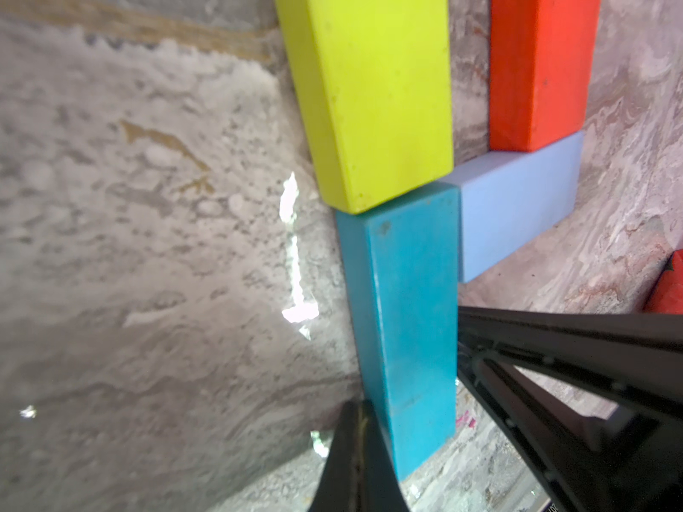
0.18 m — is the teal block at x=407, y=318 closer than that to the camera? yes
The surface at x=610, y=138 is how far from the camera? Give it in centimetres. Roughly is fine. 13 cm
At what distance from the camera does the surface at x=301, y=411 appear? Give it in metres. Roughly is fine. 0.09 m
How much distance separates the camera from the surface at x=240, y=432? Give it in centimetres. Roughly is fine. 8 cm
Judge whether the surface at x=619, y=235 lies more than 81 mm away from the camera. yes
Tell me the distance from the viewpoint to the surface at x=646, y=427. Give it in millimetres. 80 mm
